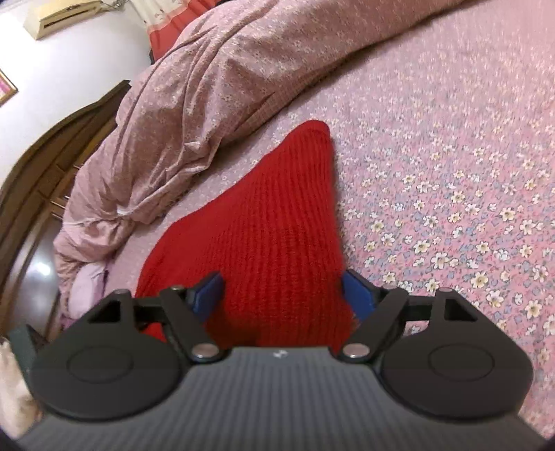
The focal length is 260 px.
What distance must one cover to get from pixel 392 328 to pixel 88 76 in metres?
2.291

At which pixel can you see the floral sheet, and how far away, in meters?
(451, 173), 0.177 meters

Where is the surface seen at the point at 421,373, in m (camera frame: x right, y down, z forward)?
(0.032, 0.036, 0.043)

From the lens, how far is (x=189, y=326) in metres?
0.066

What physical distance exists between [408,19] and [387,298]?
19.07 inches

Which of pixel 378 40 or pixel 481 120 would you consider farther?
pixel 378 40

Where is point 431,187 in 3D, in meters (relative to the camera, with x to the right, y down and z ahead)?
(0.124, -0.021, 0.184)

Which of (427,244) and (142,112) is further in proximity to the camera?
(142,112)

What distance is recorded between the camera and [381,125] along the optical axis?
0.265 m

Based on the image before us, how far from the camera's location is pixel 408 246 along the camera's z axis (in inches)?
6.76

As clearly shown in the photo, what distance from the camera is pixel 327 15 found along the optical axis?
12.69 inches

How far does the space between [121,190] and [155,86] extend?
0.265 m

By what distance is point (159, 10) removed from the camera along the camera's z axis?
65.37 inches

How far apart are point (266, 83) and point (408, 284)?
0.382 meters

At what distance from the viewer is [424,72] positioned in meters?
0.265

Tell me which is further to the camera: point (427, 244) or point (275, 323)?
point (427, 244)

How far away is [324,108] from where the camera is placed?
364 mm

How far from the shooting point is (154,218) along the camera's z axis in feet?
1.918
